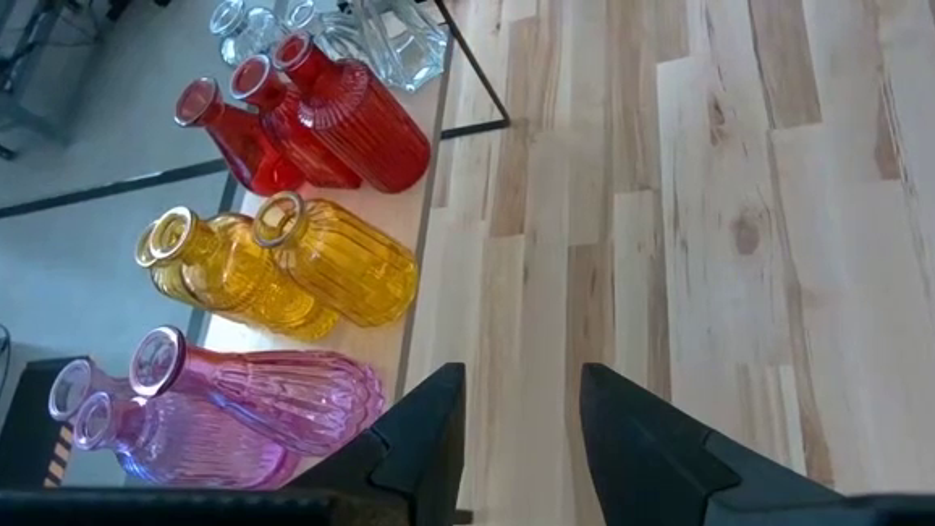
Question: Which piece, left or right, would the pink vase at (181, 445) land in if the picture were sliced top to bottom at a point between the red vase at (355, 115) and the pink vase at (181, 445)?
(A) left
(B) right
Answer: A

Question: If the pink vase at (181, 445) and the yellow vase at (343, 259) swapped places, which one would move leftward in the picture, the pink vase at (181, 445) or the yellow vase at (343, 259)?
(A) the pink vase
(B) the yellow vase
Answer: B

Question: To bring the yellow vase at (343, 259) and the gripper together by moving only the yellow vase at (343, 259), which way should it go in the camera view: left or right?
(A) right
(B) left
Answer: A

